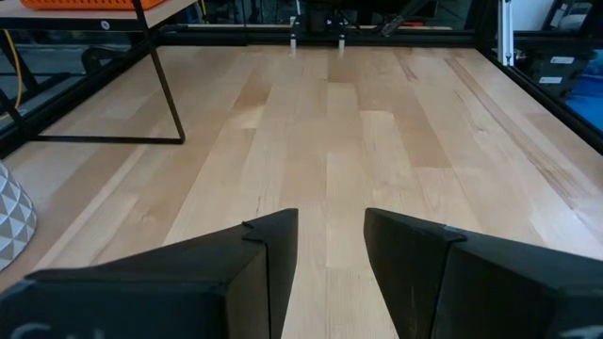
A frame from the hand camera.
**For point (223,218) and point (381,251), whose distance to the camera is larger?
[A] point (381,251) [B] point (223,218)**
[B] point (223,218)

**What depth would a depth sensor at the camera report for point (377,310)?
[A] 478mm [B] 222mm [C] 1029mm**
[B] 222mm

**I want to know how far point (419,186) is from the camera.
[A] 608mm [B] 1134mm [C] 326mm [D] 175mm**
[C] 326mm

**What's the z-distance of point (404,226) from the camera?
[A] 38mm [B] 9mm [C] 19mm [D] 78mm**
[D] 78mm

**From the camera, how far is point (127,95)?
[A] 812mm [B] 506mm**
[B] 506mm

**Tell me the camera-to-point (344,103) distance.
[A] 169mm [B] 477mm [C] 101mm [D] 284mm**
[B] 477mm

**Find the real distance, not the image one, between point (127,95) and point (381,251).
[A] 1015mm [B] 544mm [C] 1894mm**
[B] 544mm

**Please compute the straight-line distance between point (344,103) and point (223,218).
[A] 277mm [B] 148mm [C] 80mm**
[A] 277mm

